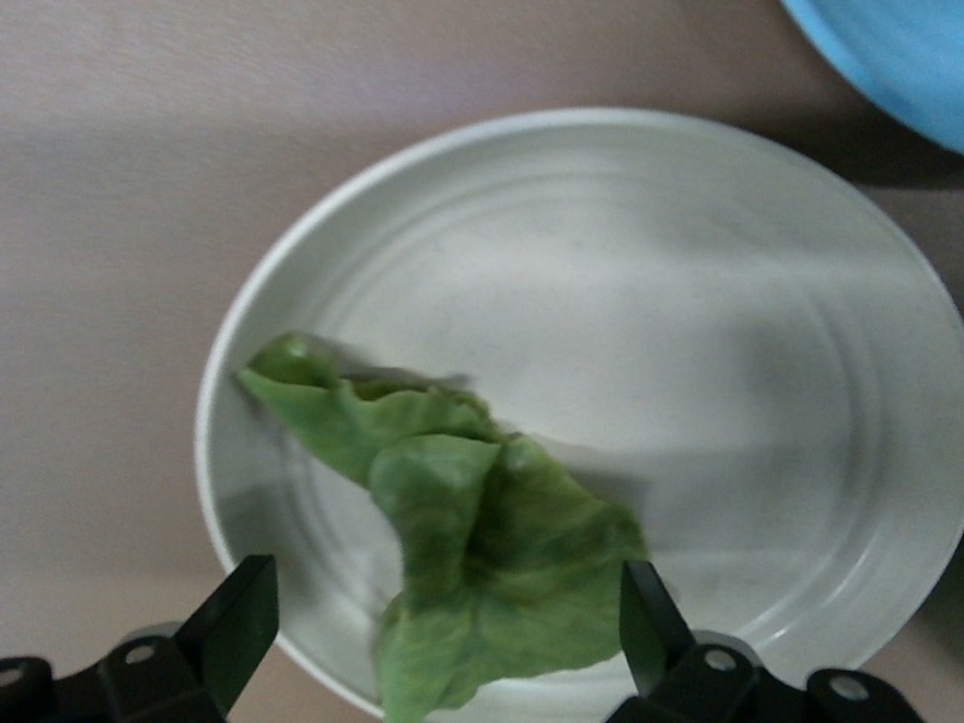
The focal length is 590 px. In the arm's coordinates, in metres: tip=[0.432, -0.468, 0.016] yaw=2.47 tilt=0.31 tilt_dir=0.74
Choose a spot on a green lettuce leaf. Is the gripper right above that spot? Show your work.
Green lettuce leaf: pixel (514, 553)
Spot straight below the gripper: (450, 588)
Error right in the image ~ 0.019 m
Error up in the image ~ 0.009 m
Image right, in the arm's axes = (cos(yaw), sin(yaw)) = (cos(2.47), sin(2.47)) = (-0.783, 0.622)
Image up, in the arm's axes = (-sin(yaw), cos(yaw)) = (-0.622, -0.783)
Move = error right * image right + error up * image up = 0.019 * (-0.783, 0.622) + 0.009 * (-0.622, -0.783) = (-0.020, 0.005) m
Goal = tip + move = (0.432, -0.468) + (-0.020, 0.005) = (0.412, -0.463) m
Distance to move = sqrt((-0.020)**2 + 0.005**2) = 0.021 m
Lined up (within 0.02 m)? 0.021 >= 0.02, so no
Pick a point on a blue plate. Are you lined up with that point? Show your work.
Blue plate: pixel (898, 48)
Spot straight below the gripper: (450, 588)
Error right in the image ~ 0.093 m
Error up in the image ~ 0.133 m
Image right, in the arm's axes = (cos(yaw), sin(yaw)) = (cos(2.47), sin(2.47)) = (-0.783, 0.622)
Image up, in the arm's axes = (-sin(yaw), cos(yaw)) = (-0.622, -0.783)
Move = error right * image right + error up * image up = 0.093 * (-0.783, 0.622) + 0.133 * (-0.622, -0.783) = (-0.156, -0.046) m
Goal = tip + move = (0.432, -0.468) + (-0.156, -0.046) = (0.276, -0.514) m
Distance to move = sqrt((-0.156)**2 + (-0.046)**2) = 0.163 m
Lined up (within 0.02 m)? 0.163 >= 0.02, so no
